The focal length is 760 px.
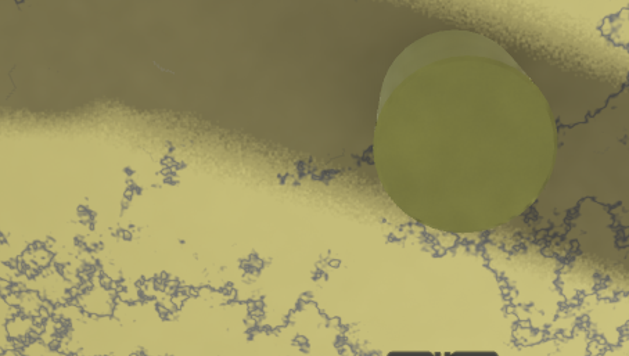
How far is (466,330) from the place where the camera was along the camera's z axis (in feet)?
0.968

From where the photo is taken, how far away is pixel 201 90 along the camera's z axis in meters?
0.278

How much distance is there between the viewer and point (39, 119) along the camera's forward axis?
0.289 m

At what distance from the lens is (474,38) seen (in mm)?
242

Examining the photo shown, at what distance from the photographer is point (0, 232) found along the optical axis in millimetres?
305

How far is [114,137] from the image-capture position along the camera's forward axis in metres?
0.287

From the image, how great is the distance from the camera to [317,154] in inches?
11.03

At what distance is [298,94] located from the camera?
0.274 meters

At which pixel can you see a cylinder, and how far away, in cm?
(462, 133), 20.9 cm
